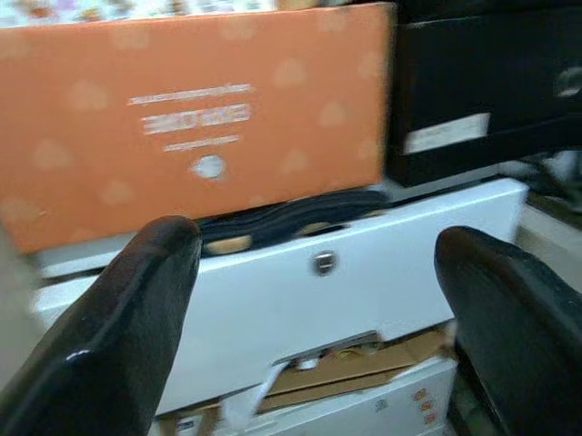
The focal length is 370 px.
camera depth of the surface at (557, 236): 33 cm
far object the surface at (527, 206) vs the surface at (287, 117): the surface at (527, 206)
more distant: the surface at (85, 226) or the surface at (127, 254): the surface at (85, 226)
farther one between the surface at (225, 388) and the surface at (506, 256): the surface at (225, 388)
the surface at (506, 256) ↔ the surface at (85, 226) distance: 26 cm
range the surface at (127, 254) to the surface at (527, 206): 38 cm
